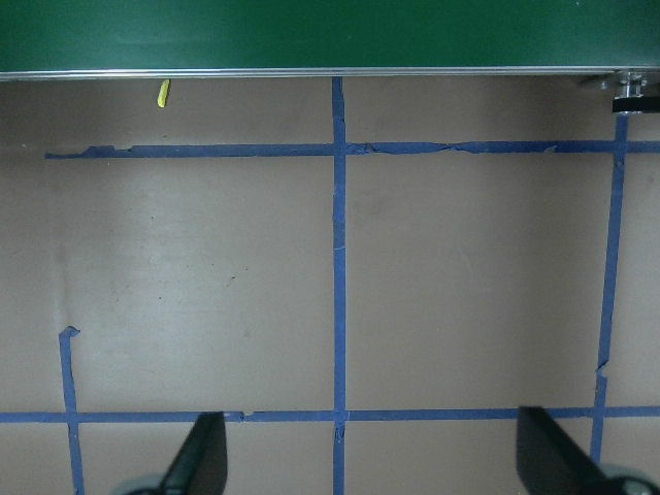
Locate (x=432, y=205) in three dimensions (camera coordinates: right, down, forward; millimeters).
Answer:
(85, -36, 414)

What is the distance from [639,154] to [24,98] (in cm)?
52.5

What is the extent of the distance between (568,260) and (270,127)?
0.28 meters

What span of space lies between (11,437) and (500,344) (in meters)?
0.46

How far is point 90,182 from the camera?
1.342 feet

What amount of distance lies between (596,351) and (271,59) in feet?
1.23

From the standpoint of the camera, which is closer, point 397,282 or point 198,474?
point 198,474

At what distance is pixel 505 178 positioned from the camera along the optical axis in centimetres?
41.1

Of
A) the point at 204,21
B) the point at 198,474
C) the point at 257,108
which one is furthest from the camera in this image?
the point at 257,108

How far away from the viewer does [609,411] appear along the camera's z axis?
0.44m

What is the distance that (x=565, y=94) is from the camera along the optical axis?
40.1 centimetres

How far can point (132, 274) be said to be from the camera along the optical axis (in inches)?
16.57

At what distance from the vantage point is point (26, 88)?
15.66 inches

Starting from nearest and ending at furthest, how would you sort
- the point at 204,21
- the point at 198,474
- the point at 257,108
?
the point at 198,474
the point at 204,21
the point at 257,108

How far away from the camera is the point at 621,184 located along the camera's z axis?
0.41 meters

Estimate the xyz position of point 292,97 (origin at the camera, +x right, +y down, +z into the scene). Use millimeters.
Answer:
(-35, -125, 400)

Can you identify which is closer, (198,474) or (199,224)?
(198,474)

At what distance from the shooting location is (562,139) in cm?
40.6

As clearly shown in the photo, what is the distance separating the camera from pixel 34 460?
0.45 metres

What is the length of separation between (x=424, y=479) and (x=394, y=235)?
23.4 cm

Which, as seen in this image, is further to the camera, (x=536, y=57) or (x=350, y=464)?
(x=350, y=464)

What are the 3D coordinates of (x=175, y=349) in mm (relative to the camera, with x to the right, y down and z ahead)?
(-143, 92, 431)

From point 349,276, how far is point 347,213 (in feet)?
0.18
